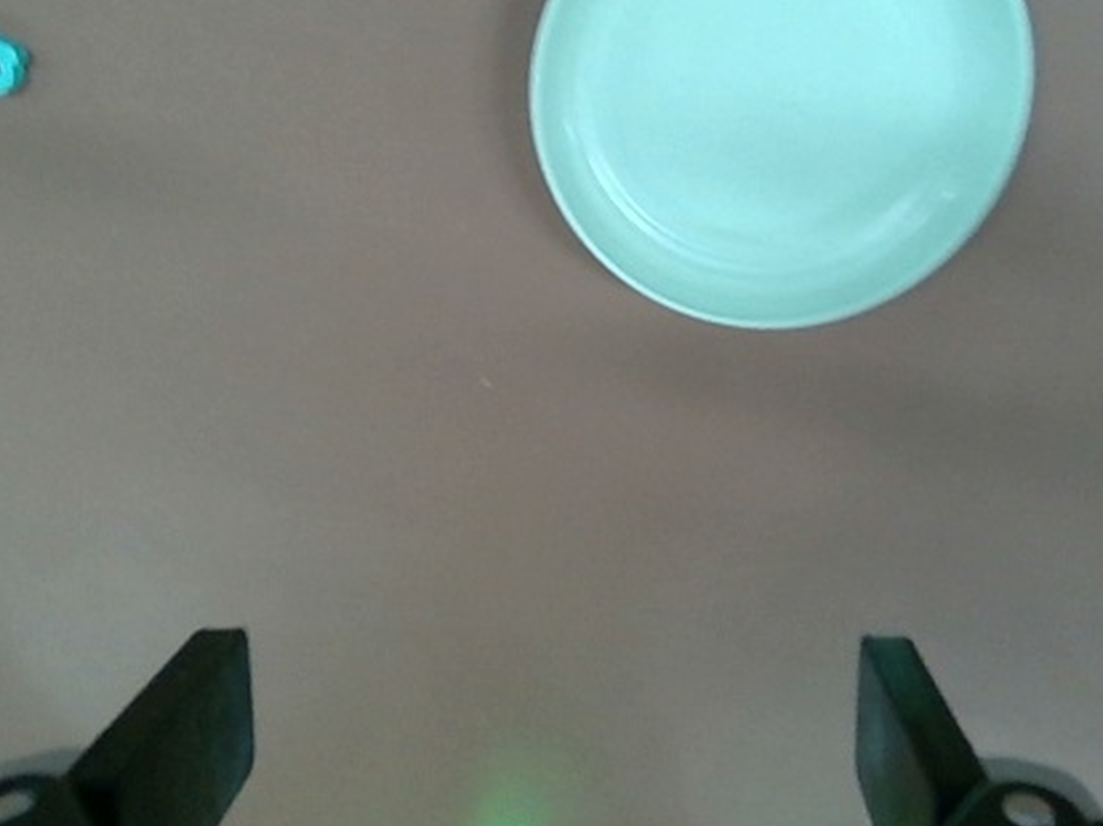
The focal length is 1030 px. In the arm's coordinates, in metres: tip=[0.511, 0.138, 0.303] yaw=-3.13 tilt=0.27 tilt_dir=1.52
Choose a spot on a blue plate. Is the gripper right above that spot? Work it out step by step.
Blue plate: at (781, 59)
Going straight down, the gripper lands at: (611, 163)
Offset right in the image: about 0.071 m
Offset up in the image: about 0.042 m
Image right, in the arm's axes = (cos(yaw), sin(yaw)) = (cos(-3.13), sin(-3.13)) = (-1.000, -0.012)
Image up, in the arm's axes = (-sin(yaw), cos(yaw)) = (0.012, -1.000)
Move = offset right * image right + offset up * image up = 0.071 * (-1.000, -0.012) + 0.042 * (0.012, -1.000) = (-0.070, -0.043) m
New position = tip + move = (0.511, 0.138) + (-0.070, -0.043) = (0.441, 0.095) m
Distance to move = sqrt((-0.070)^2 + (-0.043)^2) = 0.082 m
Lined up (within 0.02 m)? 0.082 >= 0.02, so no
